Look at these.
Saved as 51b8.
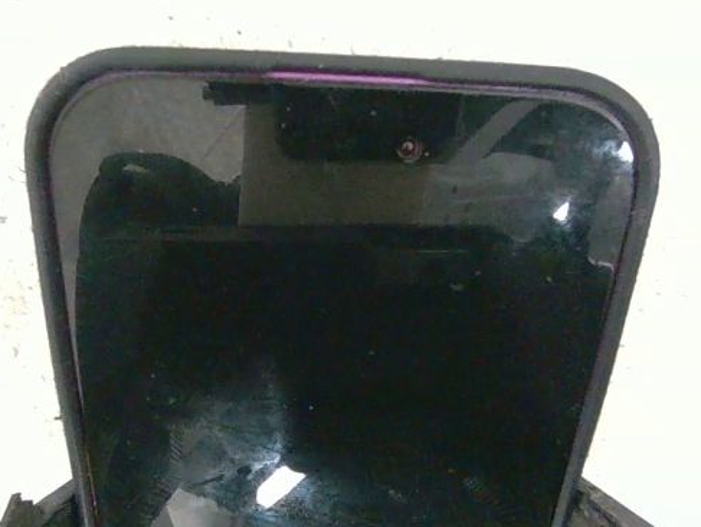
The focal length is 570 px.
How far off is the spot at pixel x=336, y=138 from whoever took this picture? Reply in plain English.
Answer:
It's about 6.9cm away.
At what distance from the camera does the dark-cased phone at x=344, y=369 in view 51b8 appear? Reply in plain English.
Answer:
7.7cm or so.
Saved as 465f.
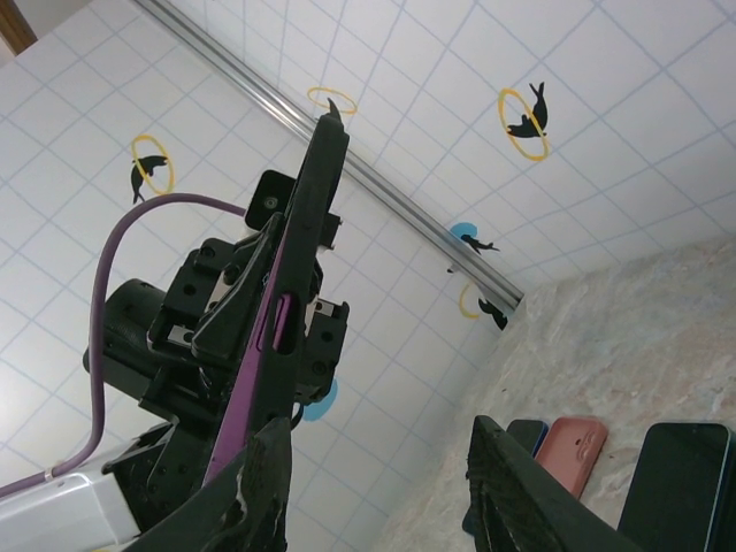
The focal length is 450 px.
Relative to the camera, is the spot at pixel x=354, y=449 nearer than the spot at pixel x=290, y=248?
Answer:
No.
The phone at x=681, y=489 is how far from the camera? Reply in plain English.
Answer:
32.8cm from the camera.
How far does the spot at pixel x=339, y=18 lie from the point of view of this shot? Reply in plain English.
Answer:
60.2cm.
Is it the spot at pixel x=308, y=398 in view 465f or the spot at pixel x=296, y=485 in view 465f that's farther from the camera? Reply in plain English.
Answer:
That's the spot at pixel x=296, y=485 in view 465f.
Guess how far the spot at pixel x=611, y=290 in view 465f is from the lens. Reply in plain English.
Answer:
60.5cm or so.
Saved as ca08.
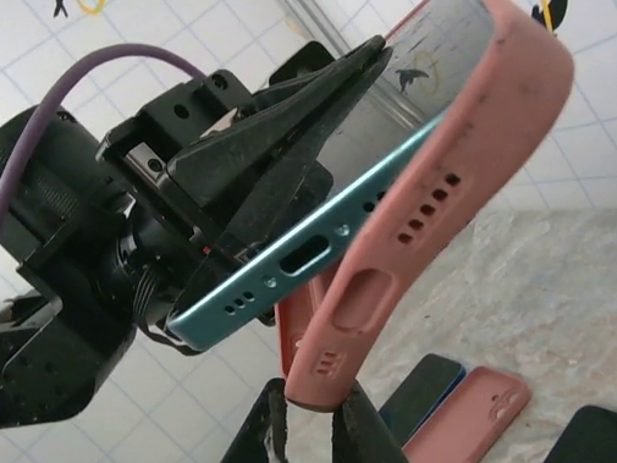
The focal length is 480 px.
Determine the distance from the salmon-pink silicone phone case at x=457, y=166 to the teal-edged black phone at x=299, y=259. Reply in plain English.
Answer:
roughly 4.1cm
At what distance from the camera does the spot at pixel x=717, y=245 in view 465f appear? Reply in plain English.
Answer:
Looks like 48.8cm.
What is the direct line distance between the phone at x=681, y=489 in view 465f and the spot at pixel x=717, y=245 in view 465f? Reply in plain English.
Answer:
Estimated: 29.0cm.
